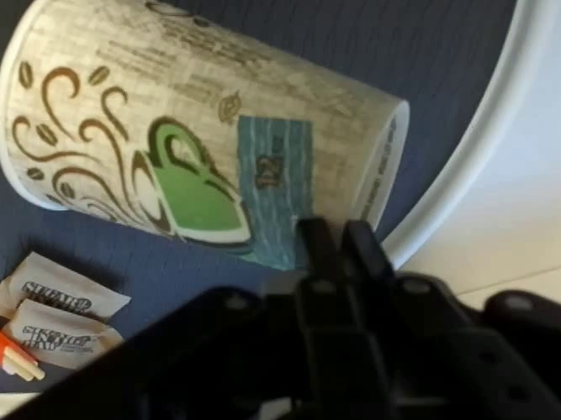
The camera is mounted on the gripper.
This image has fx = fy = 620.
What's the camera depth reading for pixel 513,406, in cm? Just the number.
9
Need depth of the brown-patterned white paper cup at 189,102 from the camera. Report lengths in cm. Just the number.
16
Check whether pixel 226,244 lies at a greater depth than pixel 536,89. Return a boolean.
False
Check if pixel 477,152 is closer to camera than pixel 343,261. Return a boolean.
False
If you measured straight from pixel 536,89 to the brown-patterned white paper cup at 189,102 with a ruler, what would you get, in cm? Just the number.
25
